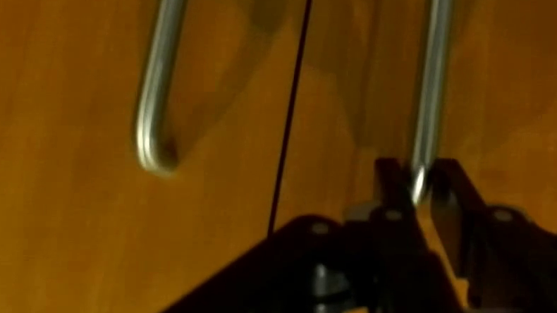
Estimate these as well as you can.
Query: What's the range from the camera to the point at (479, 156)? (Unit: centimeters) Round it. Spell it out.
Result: Nineteen centimetres.
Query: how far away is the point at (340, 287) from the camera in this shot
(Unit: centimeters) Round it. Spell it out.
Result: Twelve centimetres.
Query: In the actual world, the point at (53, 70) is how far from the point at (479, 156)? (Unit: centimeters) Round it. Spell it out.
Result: Seventeen centimetres.
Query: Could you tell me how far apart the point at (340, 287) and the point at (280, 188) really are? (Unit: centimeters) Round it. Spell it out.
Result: Eight centimetres.
